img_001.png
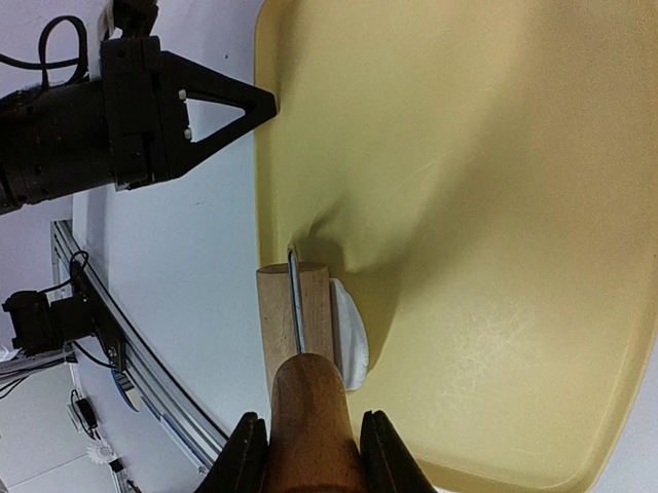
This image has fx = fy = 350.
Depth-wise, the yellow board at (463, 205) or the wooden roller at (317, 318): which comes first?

yellow board

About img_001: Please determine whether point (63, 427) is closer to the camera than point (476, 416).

No.

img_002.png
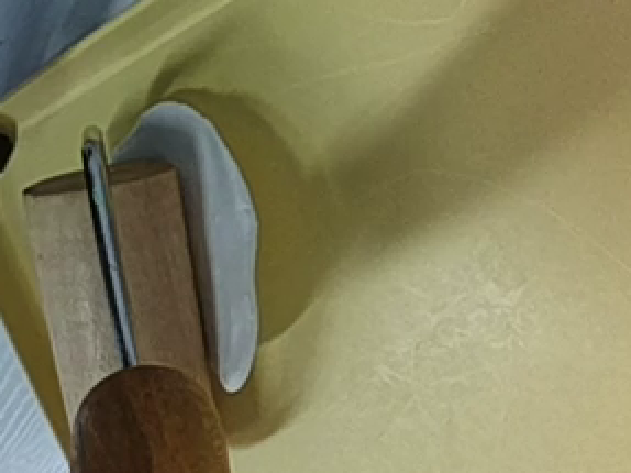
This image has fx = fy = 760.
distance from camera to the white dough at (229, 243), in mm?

188

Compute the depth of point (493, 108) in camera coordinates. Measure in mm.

166

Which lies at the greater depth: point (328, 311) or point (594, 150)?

point (328, 311)

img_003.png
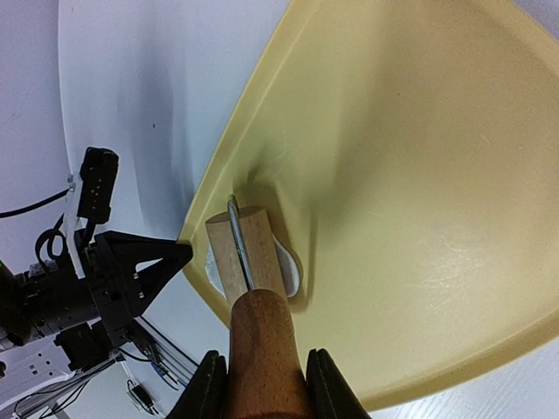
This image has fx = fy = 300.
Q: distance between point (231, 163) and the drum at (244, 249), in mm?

64

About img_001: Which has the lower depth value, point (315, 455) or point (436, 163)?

point (315, 455)

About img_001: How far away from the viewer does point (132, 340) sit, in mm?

386

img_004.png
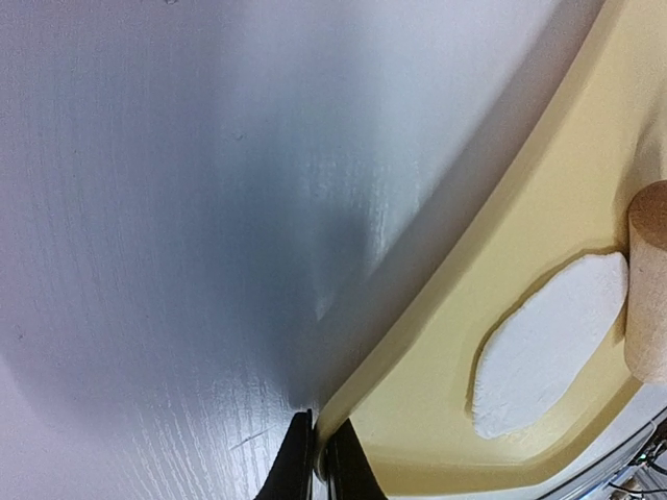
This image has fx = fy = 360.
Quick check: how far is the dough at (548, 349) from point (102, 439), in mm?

160

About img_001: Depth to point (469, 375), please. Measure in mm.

160

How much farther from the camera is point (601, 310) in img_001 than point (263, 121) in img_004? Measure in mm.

52

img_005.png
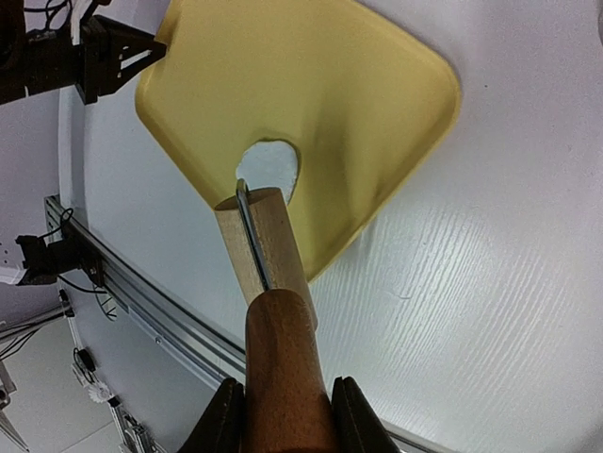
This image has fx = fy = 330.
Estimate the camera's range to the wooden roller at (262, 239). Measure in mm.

165

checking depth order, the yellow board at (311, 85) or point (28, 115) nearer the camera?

yellow board at (311, 85)

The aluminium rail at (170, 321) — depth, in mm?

413

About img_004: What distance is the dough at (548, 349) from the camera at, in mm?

110

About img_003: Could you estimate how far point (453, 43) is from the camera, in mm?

99

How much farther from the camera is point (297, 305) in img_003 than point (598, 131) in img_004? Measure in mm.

128

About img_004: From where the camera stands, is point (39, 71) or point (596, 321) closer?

point (39, 71)

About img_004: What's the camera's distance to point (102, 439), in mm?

90

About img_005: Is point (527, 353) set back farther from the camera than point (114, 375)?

No.

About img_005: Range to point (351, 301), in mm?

262

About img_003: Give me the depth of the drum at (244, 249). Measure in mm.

170

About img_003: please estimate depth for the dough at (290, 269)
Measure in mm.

197

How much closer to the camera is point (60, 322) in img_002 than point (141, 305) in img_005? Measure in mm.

291

